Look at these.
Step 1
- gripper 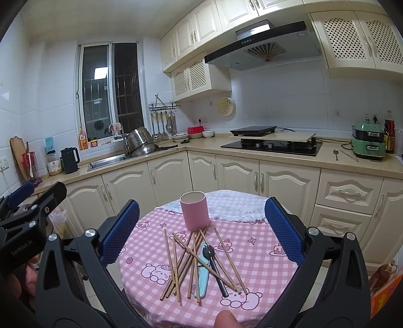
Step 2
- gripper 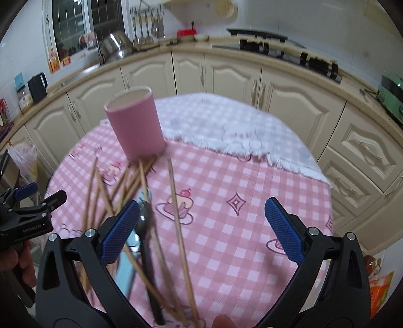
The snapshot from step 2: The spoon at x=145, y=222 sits 0.17 m from the camera.
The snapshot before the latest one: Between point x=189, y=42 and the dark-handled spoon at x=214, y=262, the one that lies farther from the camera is point x=189, y=42.
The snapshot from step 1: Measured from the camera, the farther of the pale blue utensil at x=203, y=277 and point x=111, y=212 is point x=111, y=212.
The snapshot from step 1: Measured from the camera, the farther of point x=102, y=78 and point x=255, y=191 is point x=102, y=78.
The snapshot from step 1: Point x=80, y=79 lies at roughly 1.26 m from the camera.
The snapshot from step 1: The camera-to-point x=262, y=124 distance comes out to 1.48 m.
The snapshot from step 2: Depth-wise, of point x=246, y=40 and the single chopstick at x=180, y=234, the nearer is the single chopstick at x=180, y=234.
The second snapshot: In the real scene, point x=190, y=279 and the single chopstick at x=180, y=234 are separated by 0.06 m, point to point.
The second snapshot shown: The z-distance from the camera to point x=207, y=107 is 0.38 m.
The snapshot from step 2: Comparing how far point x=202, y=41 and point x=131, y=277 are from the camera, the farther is point x=202, y=41.
